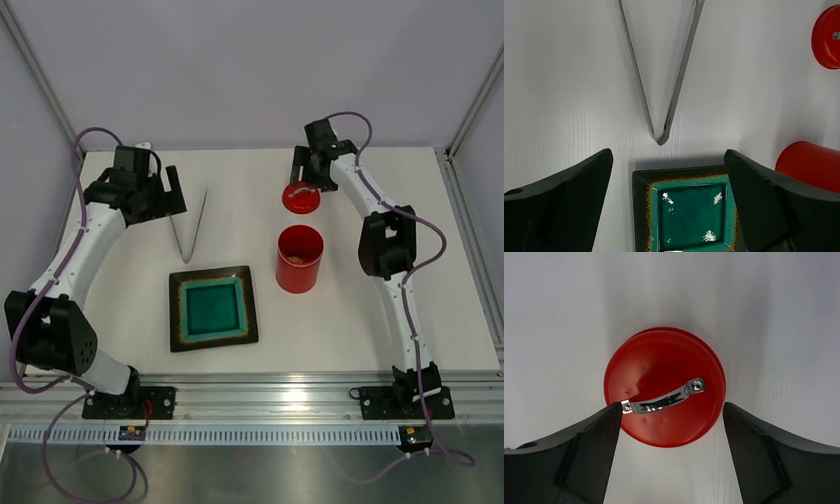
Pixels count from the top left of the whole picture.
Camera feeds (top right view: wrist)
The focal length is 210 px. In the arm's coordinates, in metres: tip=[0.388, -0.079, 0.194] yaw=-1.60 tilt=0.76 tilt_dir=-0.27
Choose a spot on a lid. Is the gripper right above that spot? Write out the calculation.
Lid: at (827, 36)
Spot straight below the gripper: (646, 124)
Error right in the image ≈ 0.303 m
Error up in the image ≈ 0.148 m
Image right, in the arm's axes = (cos(yaw), sin(yaw)) = (cos(-1.60), sin(-1.60)) = (-0.029, -1.000)
Image up, in the arm's axes = (-sin(yaw), cos(yaw)) = (1.000, -0.029)
Move = error right × image right + error up × image up = 0.303 × (-0.029, -1.000) + 0.148 × (1.000, -0.029) = (0.139, -0.307) m
Goal = tip + move = (0.388, -0.079) + (0.139, -0.307) = (0.527, -0.386) m
Length of the move = √(0.139² + (-0.307)²) = 0.337 m
Lined up (within 0.02 m)? 0.337 ≥ 0.02, so no
